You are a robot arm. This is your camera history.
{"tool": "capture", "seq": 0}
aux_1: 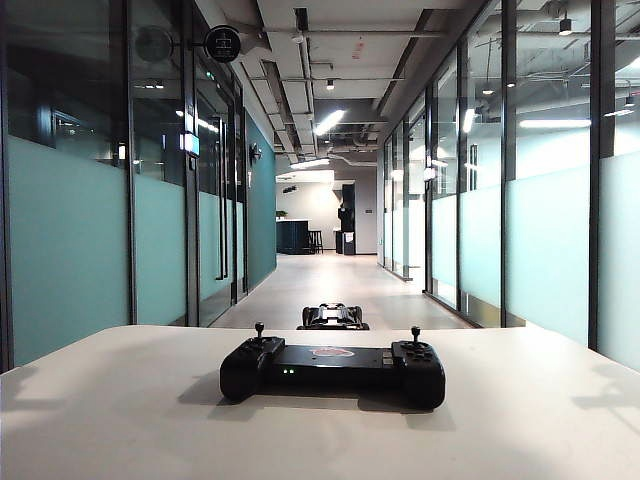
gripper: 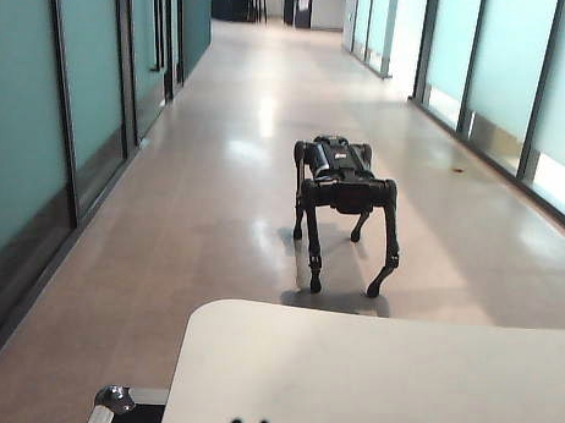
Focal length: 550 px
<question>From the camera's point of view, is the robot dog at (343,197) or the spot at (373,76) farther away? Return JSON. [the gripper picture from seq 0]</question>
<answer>{"estimate": "spot at (373,76)"}</answer>
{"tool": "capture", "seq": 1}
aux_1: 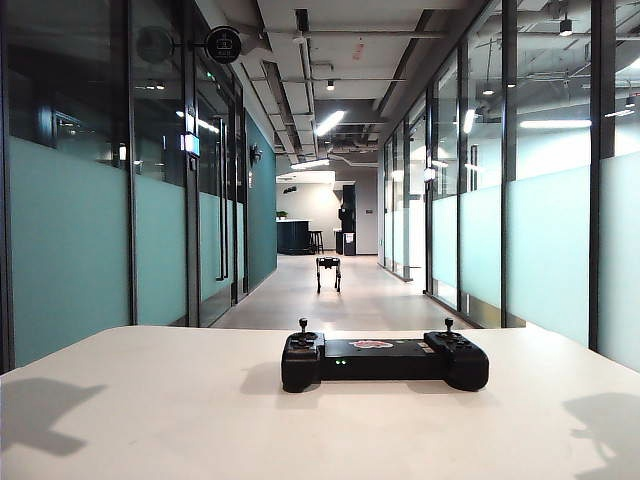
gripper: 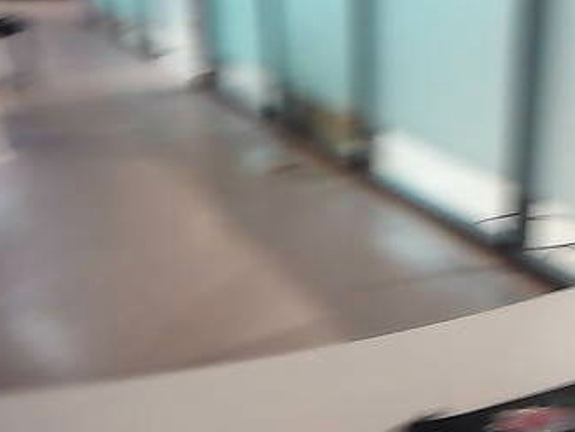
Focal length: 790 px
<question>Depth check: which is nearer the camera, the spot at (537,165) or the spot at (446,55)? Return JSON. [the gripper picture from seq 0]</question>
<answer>{"estimate": "spot at (537,165)"}</answer>
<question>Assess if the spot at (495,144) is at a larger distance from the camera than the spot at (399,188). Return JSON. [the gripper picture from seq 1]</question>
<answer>{"estimate": false}</answer>
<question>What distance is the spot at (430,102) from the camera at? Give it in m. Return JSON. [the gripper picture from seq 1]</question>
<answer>{"estimate_m": 2.97}</answer>
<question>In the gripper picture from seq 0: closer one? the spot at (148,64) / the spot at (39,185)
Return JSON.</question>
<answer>{"estimate": "spot at (39,185)"}</answer>
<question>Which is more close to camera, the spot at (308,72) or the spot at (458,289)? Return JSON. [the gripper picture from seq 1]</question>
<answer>{"estimate": "spot at (458,289)"}</answer>
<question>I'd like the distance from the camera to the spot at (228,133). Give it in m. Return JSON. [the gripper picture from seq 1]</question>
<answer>{"estimate_m": 4.39}</answer>
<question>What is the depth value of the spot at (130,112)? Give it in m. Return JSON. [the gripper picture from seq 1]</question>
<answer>{"estimate_m": 4.89}</answer>
